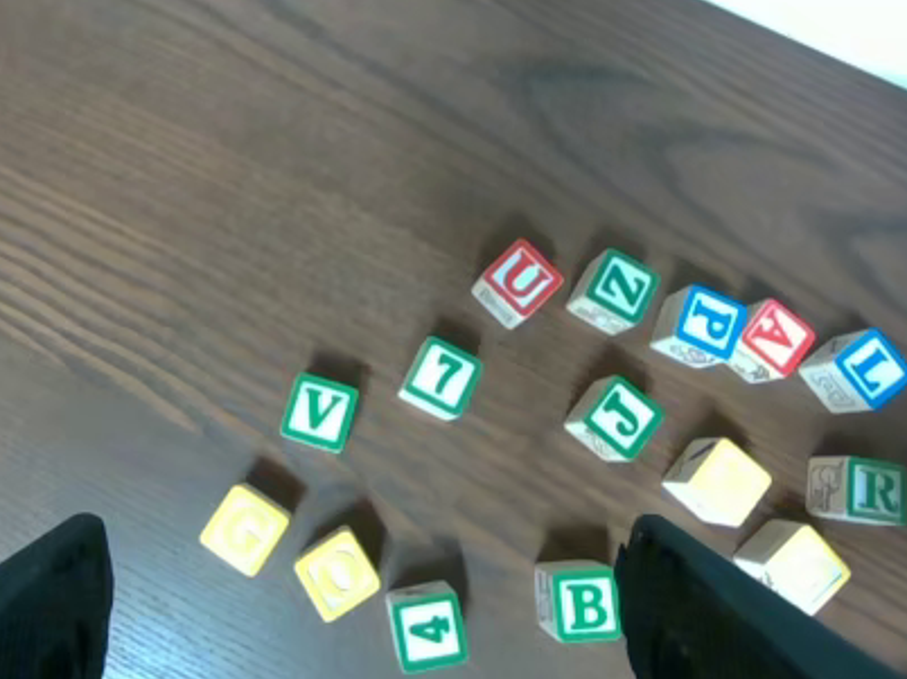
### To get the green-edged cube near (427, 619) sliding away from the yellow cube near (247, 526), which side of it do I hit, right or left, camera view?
left

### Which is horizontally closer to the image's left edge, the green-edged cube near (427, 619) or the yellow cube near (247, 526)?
the yellow cube

